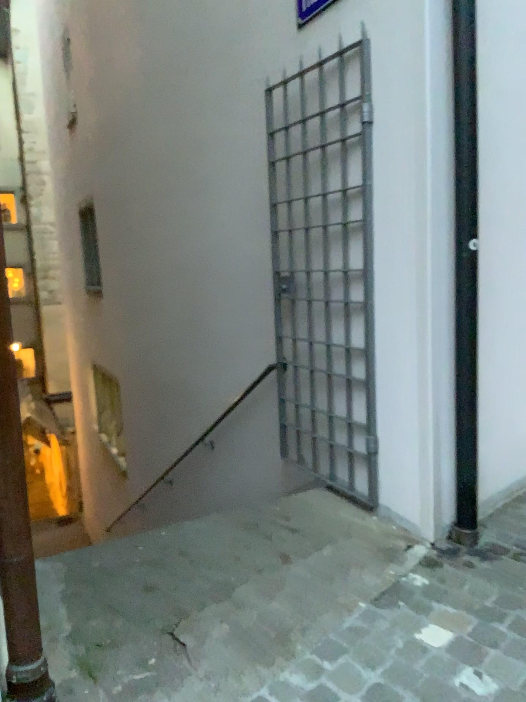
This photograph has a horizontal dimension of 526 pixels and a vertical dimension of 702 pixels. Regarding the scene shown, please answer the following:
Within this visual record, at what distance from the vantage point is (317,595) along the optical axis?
2150 millimetres

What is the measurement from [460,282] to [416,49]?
0.91m

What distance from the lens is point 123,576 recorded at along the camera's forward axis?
233cm

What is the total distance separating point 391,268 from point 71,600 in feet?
5.99

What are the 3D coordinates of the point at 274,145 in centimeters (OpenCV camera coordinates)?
(7, -115, 341)

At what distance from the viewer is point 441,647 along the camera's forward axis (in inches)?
72.5

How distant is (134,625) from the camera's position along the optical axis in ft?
6.61

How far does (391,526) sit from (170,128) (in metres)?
3.72

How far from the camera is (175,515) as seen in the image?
458 centimetres

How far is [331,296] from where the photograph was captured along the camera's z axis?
9.94ft

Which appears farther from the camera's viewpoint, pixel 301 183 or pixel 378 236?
pixel 301 183

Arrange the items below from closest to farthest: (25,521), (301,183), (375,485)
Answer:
(25,521)
(375,485)
(301,183)

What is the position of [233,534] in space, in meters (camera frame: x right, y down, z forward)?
(-0.13, 0.86, 2.65)

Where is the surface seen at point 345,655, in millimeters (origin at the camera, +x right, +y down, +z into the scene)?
(258, 967, 1822)

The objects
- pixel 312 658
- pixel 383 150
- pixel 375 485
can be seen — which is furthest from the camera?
pixel 375 485

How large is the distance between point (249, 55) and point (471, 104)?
1.91m

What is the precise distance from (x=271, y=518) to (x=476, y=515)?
3.07ft

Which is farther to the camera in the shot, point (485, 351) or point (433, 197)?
point (485, 351)

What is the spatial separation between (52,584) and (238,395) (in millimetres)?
2274

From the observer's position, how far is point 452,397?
7.70 ft

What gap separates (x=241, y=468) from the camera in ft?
14.7

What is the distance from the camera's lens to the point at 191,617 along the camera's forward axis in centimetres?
206

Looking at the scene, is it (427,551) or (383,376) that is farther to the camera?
(383,376)
